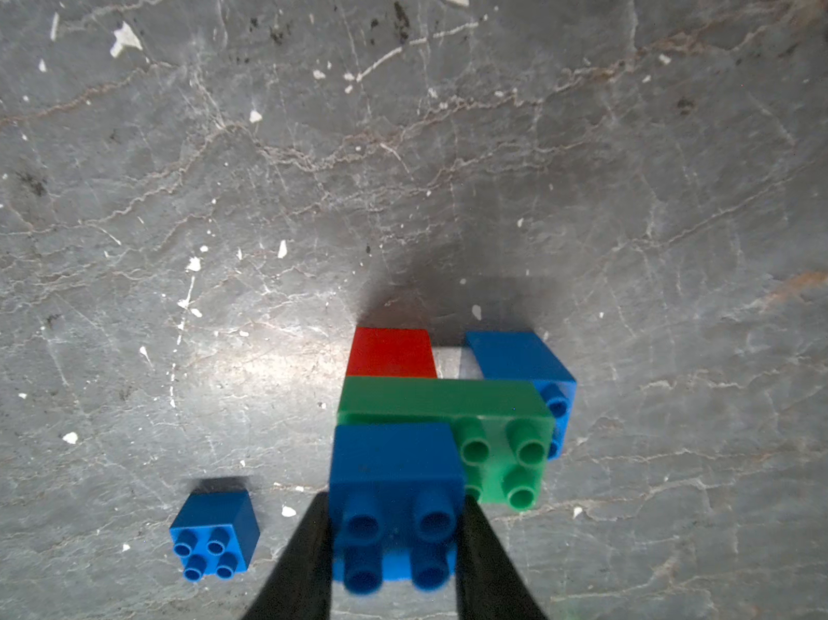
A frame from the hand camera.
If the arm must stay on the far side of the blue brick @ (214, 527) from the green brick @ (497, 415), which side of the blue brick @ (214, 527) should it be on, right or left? left
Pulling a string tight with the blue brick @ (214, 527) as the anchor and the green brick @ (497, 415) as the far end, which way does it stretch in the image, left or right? right
